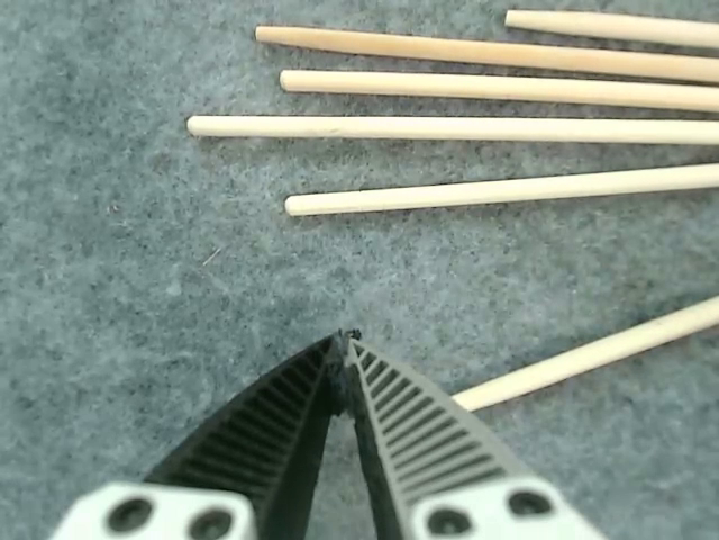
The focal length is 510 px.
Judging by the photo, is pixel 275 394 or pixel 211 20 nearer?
pixel 275 394

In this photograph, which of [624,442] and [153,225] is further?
[153,225]

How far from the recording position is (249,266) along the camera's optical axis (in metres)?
0.14

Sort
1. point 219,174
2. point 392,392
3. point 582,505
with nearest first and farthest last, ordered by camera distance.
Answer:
point 392,392, point 582,505, point 219,174

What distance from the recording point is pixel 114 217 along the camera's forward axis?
15.1cm

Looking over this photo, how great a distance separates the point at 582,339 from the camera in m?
0.13

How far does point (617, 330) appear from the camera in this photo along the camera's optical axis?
13.0cm

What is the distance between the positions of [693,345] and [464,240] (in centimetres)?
6.2

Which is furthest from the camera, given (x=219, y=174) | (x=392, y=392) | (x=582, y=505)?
(x=219, y=174)

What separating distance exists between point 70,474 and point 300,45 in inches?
5.51

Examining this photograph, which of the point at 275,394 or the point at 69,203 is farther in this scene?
the point at 69,203

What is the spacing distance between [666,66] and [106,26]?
16.0 centimetres

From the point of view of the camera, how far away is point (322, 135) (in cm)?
14.2

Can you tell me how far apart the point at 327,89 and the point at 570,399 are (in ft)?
0.35

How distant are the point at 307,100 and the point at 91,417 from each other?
110mm

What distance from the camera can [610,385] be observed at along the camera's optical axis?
12.9 centimetres

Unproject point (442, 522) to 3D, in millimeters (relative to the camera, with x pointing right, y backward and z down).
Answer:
(11, -69, 34)

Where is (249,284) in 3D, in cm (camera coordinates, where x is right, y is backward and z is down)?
(-3.1, -14.3, 0.4)

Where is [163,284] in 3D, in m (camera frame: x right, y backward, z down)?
(-0.056, -0.147, 0.004)

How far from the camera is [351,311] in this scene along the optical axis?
0.14m

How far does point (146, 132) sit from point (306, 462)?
0.11 m

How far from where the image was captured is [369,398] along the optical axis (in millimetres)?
103

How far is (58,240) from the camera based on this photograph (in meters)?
0.15
